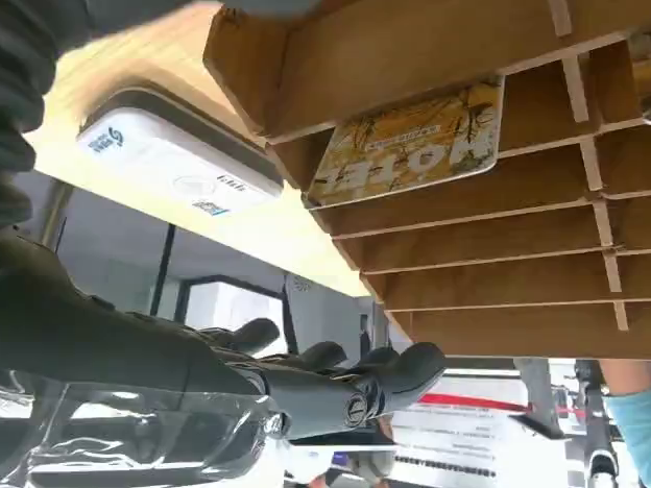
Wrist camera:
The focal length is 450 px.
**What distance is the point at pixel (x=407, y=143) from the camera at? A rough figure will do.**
About 0.13 m.

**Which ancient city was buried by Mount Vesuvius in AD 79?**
Pompeii

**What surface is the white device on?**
A light wood-look tabletop

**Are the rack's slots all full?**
No, many of the rack's slots are empty.

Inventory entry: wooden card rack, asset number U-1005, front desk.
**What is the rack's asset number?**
The rack's asset number is U-1005.

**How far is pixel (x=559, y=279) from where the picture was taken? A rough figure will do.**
Depth: 0.18 m.

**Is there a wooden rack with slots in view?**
Yes, a brown wooden rack with several slots is in view.

